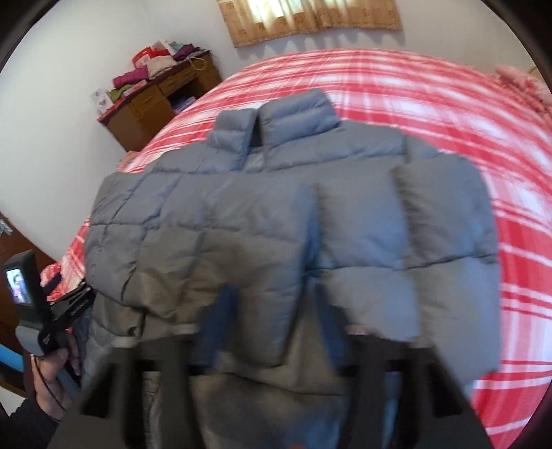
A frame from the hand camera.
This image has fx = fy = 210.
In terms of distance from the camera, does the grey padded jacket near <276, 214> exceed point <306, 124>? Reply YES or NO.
NO

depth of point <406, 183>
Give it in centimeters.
approximately 13.0cm

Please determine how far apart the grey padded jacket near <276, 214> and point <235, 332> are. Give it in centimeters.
approximately 8.9cm

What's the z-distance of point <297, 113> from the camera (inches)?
approximately 8.9in

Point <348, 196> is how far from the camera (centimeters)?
approximately 14.5cm

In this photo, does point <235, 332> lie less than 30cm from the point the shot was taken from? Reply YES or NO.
YES

